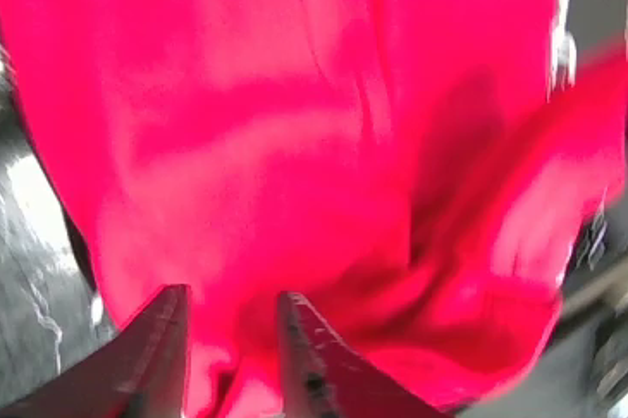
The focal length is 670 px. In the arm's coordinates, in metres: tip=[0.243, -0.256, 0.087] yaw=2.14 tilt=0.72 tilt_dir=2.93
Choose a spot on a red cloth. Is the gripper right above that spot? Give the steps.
Red cloth: at (276, 12)
Spot straight below the gripper: (111, 209)
Error right in the picture ≈ 0.059 m
Error up in the picture ≈ 0.056 m
Picture right, in the arm's axes = (cos(yaw), sin(yaw)) = (cos(2.14), sin(2.14)) = (-0.539, 0.842)
Picture up, in the arm's axes = (-sin(yaw), cos(yaw)) = (-0.842, -0.539)
Move = error right * picture right + error up * picture up = 0.059 * (-0.539, 0.842) + 0.056 * (-0.842, -0.539) = (-0.079, 0.019) m
New position = tip + move = (0.243, -0.256) + (-0.079, 0.019) = (0.164, -0.237) m
Length of the move = sqrt((-0.079)^2 + 0.019^2) = 0.081 m
Lined up (within 0.02 m)? 0.081 >= 0.02, so no
